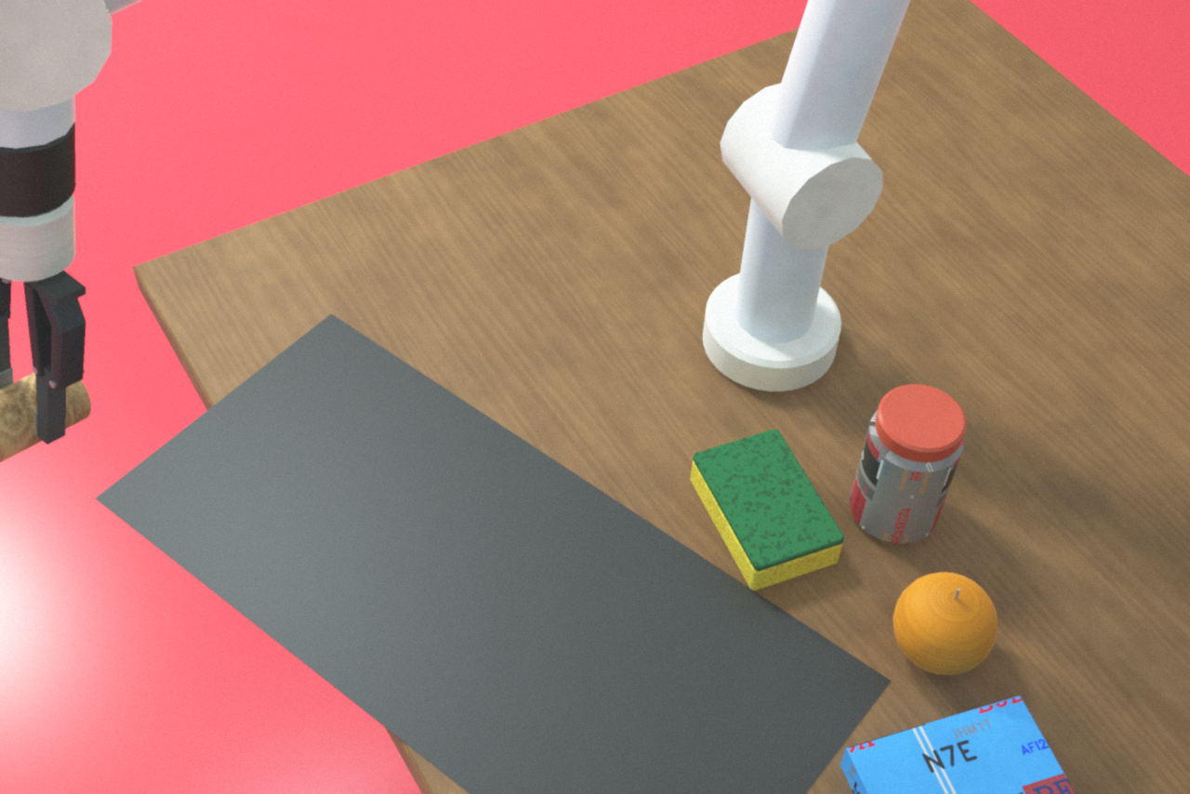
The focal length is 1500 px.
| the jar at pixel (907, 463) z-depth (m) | 1.000 |
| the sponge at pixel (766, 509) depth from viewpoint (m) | 1.048 |
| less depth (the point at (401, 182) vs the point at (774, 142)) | point at (774, 142) |
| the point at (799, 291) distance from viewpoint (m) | 1.104 |
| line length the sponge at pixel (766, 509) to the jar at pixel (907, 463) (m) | 0.106 |
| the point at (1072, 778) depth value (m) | 0.957 |
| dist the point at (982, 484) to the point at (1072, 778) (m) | 0.234 |
